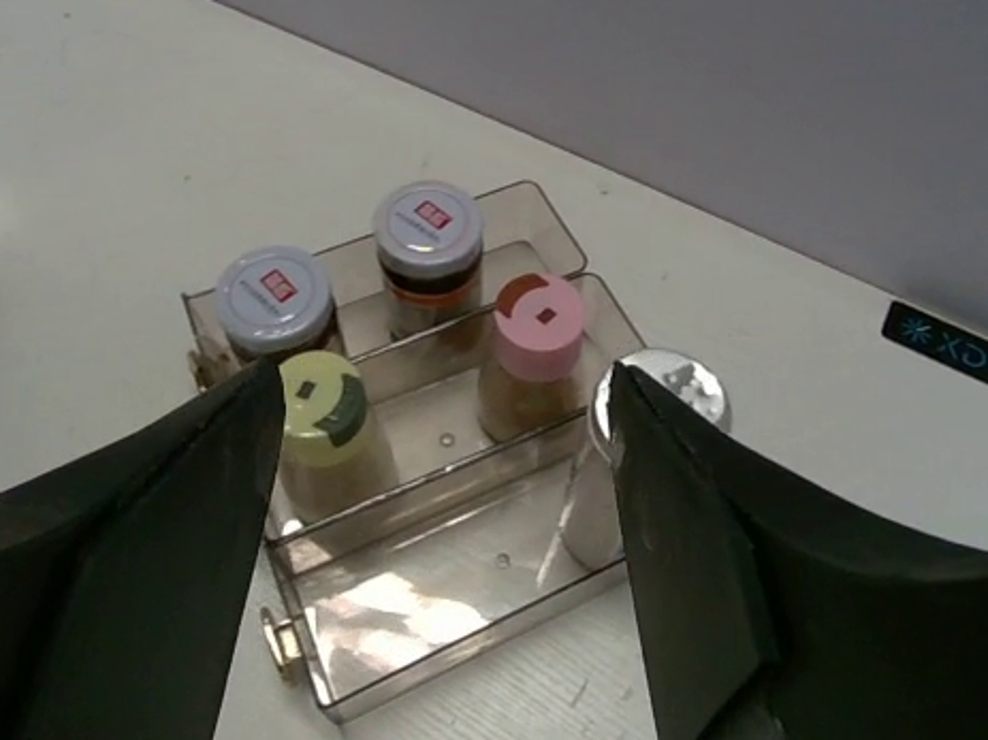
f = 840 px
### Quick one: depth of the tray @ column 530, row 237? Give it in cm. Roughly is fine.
about 58 cm

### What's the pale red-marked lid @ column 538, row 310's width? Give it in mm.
about 43 mm

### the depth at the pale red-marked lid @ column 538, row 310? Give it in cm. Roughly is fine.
about 42 cm

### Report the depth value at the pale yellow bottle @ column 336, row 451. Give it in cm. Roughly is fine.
about 40 cm

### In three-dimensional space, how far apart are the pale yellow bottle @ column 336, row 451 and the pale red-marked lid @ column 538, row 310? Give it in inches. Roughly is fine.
about 5 in

